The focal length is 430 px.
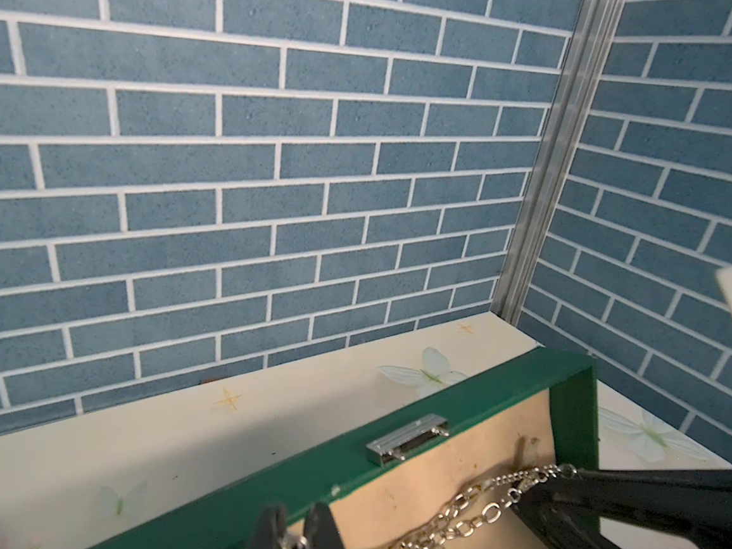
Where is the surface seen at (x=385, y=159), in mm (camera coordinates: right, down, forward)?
(18, -125, 505)

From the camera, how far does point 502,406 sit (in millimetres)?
177

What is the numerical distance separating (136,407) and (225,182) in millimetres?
238

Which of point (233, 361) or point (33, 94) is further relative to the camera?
point (233, 361)

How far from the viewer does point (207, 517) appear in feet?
0.397

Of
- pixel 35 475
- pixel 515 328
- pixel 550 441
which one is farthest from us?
pixel 515 328

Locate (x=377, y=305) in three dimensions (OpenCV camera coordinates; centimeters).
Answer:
(0.9, 4.1, 60.0)

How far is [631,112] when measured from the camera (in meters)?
0.584

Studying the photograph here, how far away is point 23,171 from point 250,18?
8.75 inches

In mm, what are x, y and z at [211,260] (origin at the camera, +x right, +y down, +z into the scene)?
(-165, -13, 427)

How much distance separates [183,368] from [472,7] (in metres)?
0.496

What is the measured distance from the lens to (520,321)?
74.6 centimetres

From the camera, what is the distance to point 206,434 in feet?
1.314

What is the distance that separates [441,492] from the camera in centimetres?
18.0

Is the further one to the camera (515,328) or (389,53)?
(515,328)

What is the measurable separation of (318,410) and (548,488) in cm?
31.8

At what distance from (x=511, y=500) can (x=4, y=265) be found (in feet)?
1.283

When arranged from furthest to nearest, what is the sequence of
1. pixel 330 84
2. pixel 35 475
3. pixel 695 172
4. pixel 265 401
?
pixel 695 172, pixel 265 401, pixel 330 84, pixel 35 475

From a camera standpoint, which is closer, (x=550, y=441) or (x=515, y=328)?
(x=550, y=441)

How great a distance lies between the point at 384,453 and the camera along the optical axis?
145 mm

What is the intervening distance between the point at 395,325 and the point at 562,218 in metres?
0.280

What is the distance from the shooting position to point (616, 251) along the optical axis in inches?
24.33

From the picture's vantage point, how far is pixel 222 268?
1.438 feet
